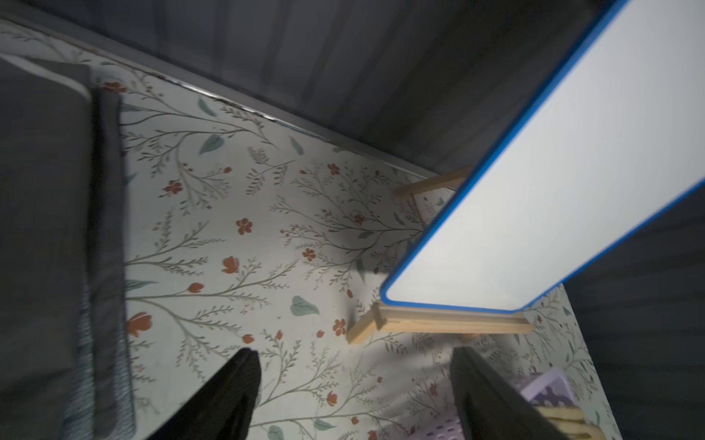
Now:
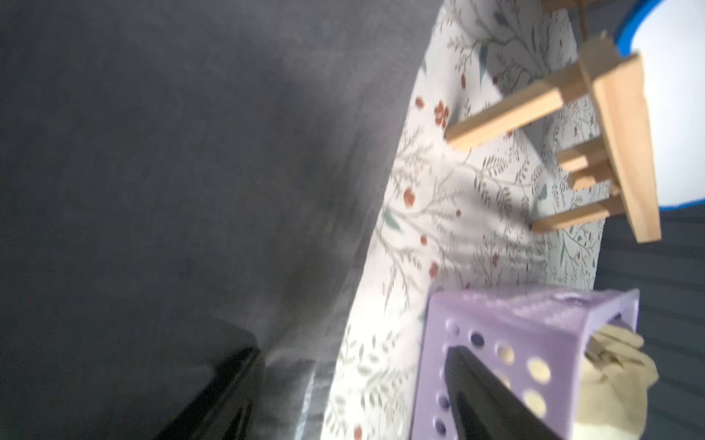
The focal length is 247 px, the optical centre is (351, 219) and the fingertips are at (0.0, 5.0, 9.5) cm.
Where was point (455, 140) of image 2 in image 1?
[356, 337]
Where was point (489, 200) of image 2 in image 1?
[405, 349]
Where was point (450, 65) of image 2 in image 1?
[336, 293]
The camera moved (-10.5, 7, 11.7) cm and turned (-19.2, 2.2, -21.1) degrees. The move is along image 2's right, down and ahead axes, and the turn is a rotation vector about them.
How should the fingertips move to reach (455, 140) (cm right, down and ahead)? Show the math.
Match in image 1: (356, 337)
Lens distortion: small
With the camera's turn undone = (356, 337) rotated by (19.2, -2.2, 21.1) degrees = (322, 241)
Disparity in x = 322 − 455 = -133 px
Pixels from centre = 322 − 351 = -29 px
Depth = (focal length × move right − pixels from centre × move ahead) / disparity = (247 × (-10.5) − (-29) × 11.7) / (-133) = (-2593.5 − (-339.3)) / (-133) = -2254.2 / (-133) = 16.9 cm
Right of the camera ≈ 7.1 cm
Down from the camera ≈ -5.1 cm
Offset = (right, down, depth) − fingertips = (7.1, -5.1, 16.9) − (0.0, 5.0, 9.5) = (7.1, -10.1, 7.4) cm
Is that point where the fingertips would close? no
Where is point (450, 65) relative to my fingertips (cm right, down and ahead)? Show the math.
Match in image 1: (336, 293)
Lens distortion: small
With the camera's turn undone = (336, 293) rotated by (19.2, -2.2, 21.1) degrees = (317, 198)
Disparity in x = 317 − 450 = -133 px
Pixels from centre = 317 − 351 = -34 px
Depth = (focal length × move right − pixels from centre × move ahead) / disparity = (247 × (-10.5) − (-34) × 11.7) / (-133) = (-2593.5 − (-397.8)) / (-133) = -2195.7 / (-133) = 16.5 cm
Right of the camera ≈ 6.6 cm
Down from the camera ≈ -9.7 cm
Offset = (right, down, depth) − fingertips = (6.6, -9.7, 16.5) − (0.0, 5.0, 9.5) = (6.6, -14.7, 7.0) cm
Is that point where the fingertips would close? no
